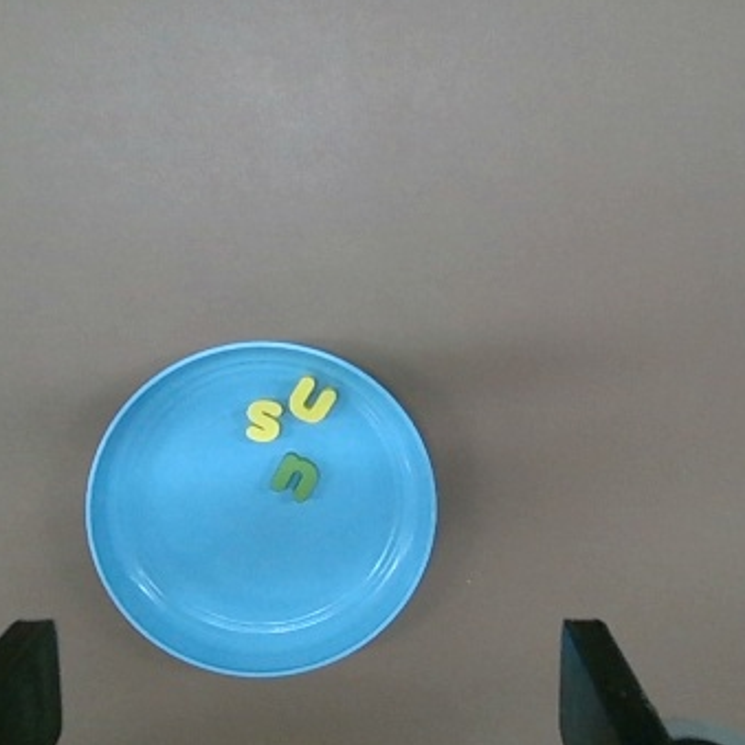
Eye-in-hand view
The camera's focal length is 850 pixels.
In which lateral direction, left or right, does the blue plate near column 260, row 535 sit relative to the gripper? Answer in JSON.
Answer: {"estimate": "left"}
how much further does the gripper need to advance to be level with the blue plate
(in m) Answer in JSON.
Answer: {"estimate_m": 0.331}
